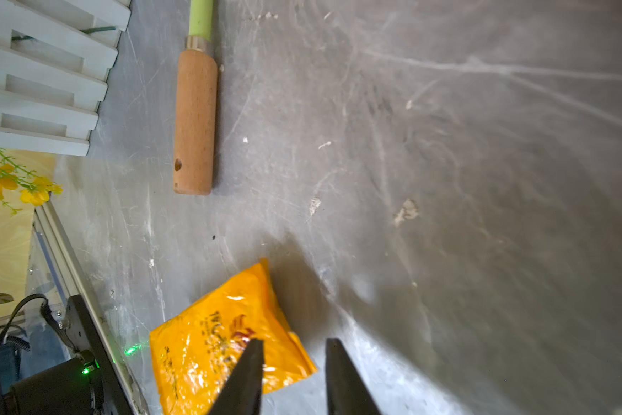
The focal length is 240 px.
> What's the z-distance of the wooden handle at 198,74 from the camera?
0.146 meters.
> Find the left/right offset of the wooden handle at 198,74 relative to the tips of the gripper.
0.057 meters to the left.
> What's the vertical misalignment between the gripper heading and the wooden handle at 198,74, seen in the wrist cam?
0.094 meters up.
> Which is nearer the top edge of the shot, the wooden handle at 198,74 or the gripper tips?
The wooden handle at 198,74.
